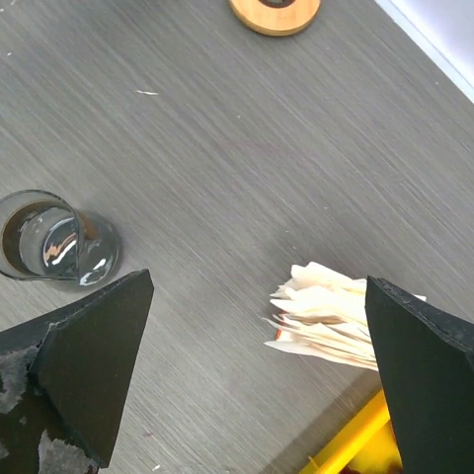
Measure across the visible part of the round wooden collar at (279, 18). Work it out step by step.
Real span ~ 9.3 cm
Opposite edges: (239, 18), (313, 18)
Span in pixels = 313 - 239 = 74 px
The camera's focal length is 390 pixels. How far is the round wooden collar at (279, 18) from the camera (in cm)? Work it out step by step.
Depth = focal length * real span / span in pixels = 390 * 9.3 / 74 = 49.0 cm
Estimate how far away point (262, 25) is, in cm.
47.1
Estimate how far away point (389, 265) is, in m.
0.480
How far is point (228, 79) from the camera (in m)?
0.481
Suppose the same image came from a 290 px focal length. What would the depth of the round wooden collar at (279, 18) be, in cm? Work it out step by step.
Depth = focal length * real span / span in pixels = 290 * 9.3 / 74 = 36.4 cm
